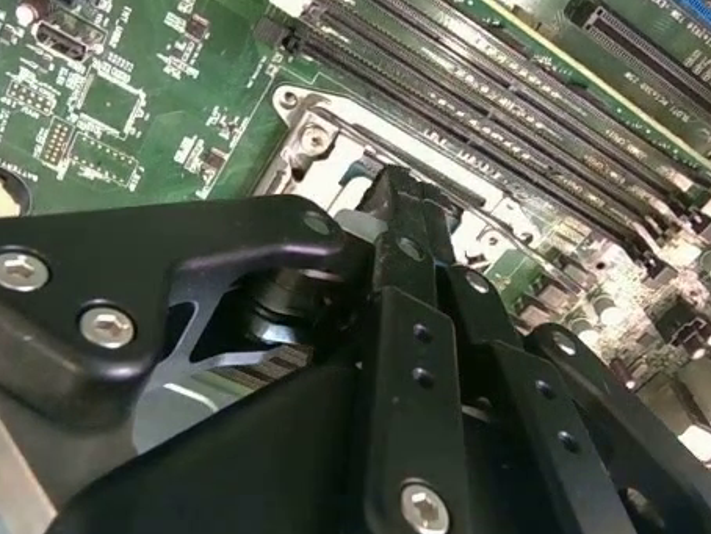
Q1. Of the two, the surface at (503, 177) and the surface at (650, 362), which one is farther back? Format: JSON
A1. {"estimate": "surface at (650, 362)"}

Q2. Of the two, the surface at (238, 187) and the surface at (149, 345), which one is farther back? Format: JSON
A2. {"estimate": "surface at (238, 187)"}

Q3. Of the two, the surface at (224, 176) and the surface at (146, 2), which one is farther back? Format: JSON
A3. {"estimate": "surface at (224, 176)"}

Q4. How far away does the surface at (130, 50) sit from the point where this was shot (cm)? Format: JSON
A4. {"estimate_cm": 17.7}

